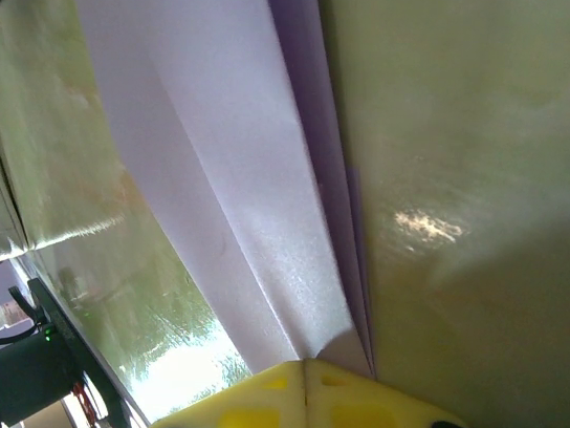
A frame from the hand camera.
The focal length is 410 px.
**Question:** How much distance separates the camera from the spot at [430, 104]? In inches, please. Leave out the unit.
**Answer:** 2.1

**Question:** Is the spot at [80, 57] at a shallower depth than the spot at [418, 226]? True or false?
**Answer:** False.

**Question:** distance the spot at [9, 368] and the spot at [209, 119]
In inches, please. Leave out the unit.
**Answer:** 13.7

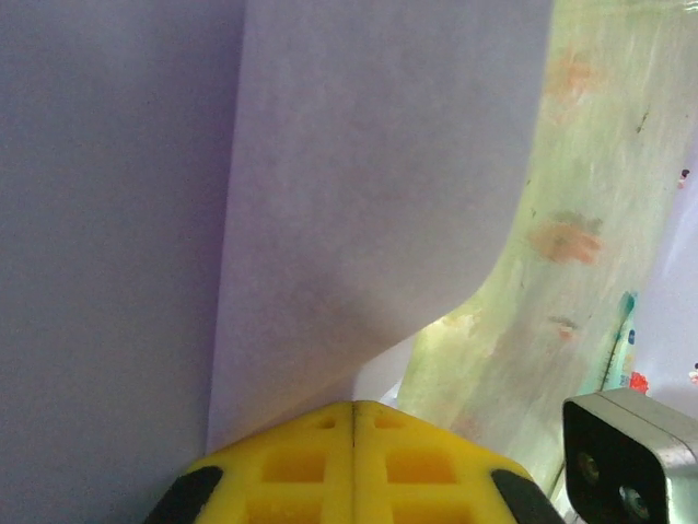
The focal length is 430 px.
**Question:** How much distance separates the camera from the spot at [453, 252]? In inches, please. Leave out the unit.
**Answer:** 4.7

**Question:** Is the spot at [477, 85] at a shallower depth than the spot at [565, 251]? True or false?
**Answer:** True.

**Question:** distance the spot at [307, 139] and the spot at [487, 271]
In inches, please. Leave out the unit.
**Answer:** 3.5

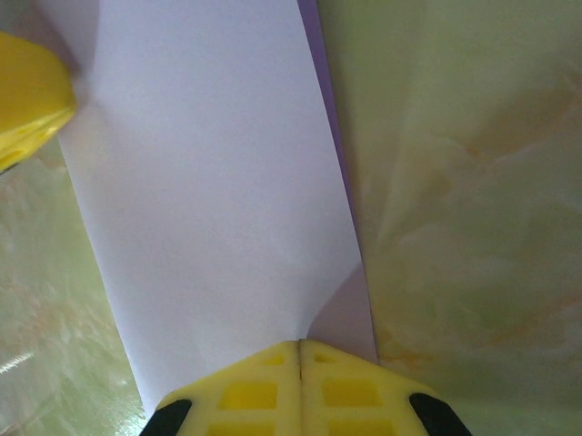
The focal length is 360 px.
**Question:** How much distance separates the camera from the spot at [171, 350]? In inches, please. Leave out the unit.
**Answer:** 4.9

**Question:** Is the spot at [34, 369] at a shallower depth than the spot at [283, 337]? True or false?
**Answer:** False.

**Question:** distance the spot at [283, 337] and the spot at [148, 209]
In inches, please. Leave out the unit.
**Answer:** 2.2

